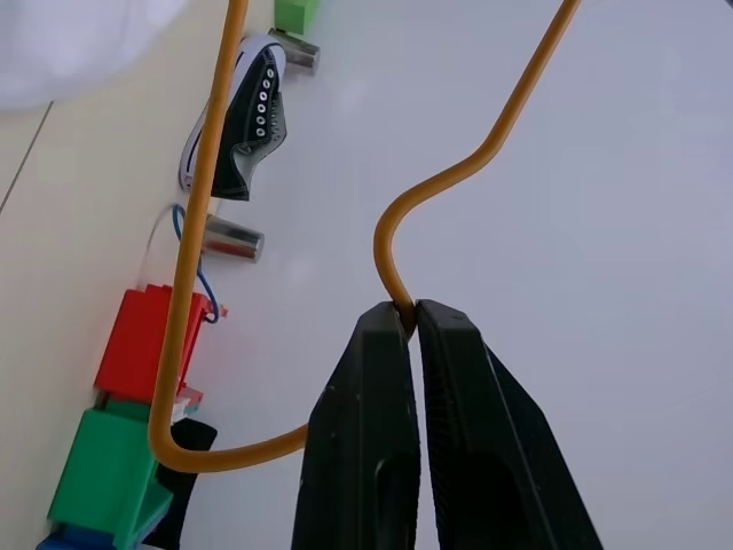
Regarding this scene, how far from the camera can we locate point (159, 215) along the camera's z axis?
53.1 centimetres

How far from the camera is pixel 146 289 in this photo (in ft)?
1.648

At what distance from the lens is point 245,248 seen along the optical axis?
0.695 m

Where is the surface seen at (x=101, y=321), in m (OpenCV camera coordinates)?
(-0.267, 0.047, 0.461)

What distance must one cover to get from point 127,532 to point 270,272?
1.287ft

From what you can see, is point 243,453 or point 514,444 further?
point 243,453

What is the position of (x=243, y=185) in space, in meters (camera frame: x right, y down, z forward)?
(-0.149, -0.114, 0.570)

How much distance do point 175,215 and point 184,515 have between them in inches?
16.34

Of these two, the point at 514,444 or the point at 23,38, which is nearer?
the point at 514,444

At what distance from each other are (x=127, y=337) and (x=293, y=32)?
0.530 meters

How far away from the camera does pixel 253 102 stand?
0.582 meters

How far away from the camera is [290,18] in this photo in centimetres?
69.3

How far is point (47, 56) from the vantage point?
0.226 m

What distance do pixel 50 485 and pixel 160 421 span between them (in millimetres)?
488

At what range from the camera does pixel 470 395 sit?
0.066 m

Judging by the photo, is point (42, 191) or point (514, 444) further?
point (42, 191)

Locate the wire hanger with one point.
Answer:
[469, 172]

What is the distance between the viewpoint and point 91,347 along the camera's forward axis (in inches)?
17.94
